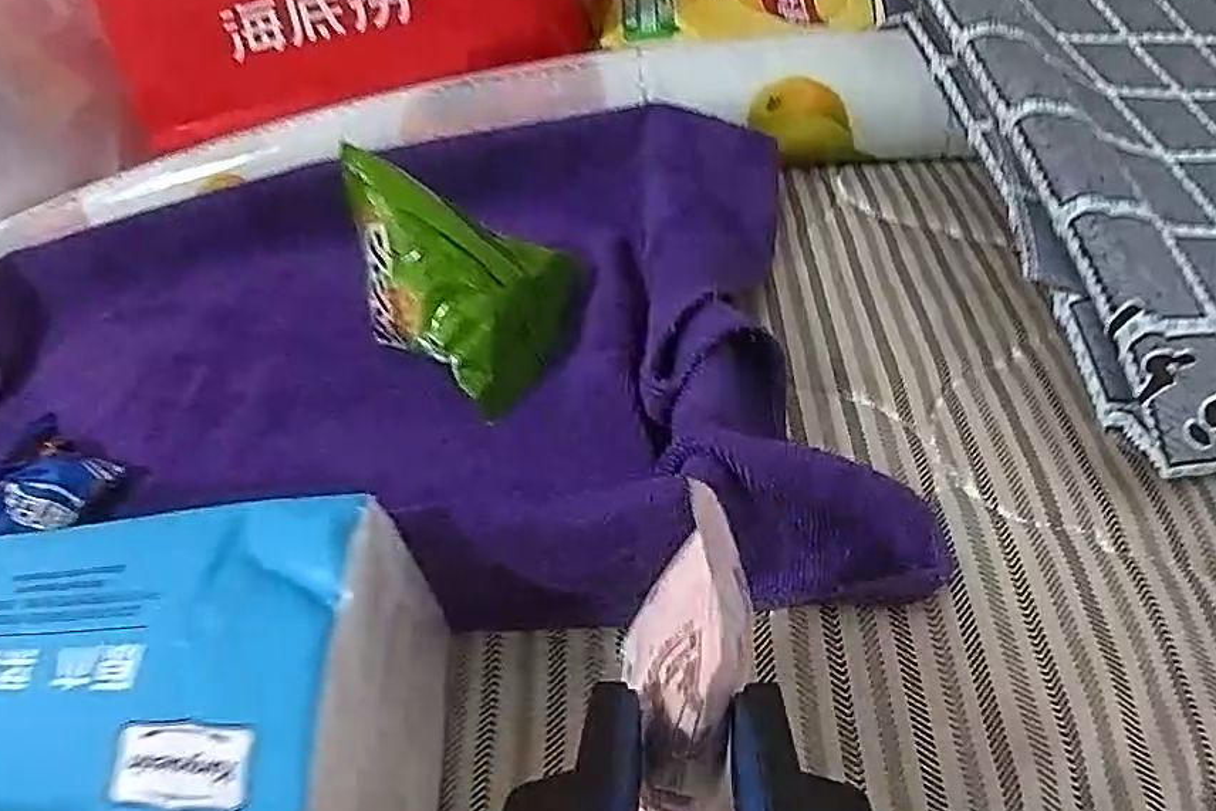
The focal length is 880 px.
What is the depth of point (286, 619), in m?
0.140
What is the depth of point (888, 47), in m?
0.328
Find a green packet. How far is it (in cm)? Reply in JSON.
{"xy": [478, 298], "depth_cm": 24.5}
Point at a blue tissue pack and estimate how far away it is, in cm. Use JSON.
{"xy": [162, 729], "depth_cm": 12.4}
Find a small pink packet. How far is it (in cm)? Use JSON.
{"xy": [691, 632], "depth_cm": 12.8}
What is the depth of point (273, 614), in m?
0.141
